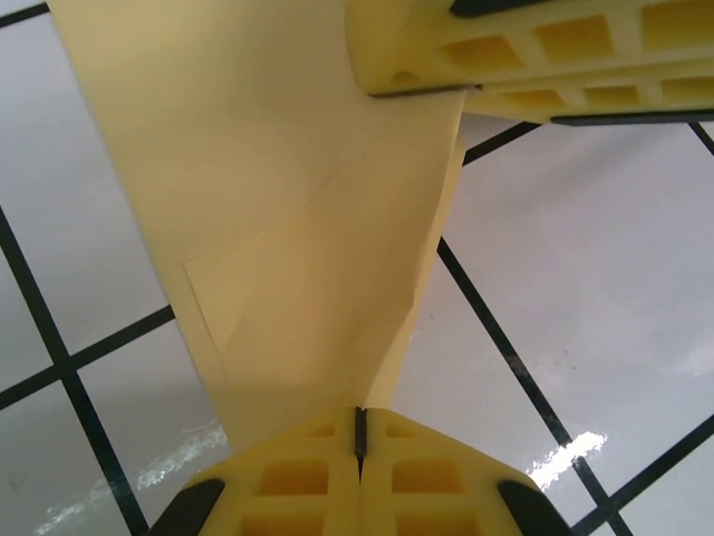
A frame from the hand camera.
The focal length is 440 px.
> What's nearer the camera in this picture, the point at (153, 125) or the point at (328, 469)?
the point at (328, 469)
> What's the depth to the point at (131, 212)?
118 mm
> For this image, determine the depth of the point at (350, 95).
133 mm
> How far into the scene is the point at (219, 66), counting from the camera?
131 mm
> Please report the distance between the lens and the point at (569, 295).
126 mm
> Please report the distance between the lens and the point at (54, 353).
108 mm
> How far apart, point to point, are the point at (54, 353) and the point at (350, 95)?
106 mm
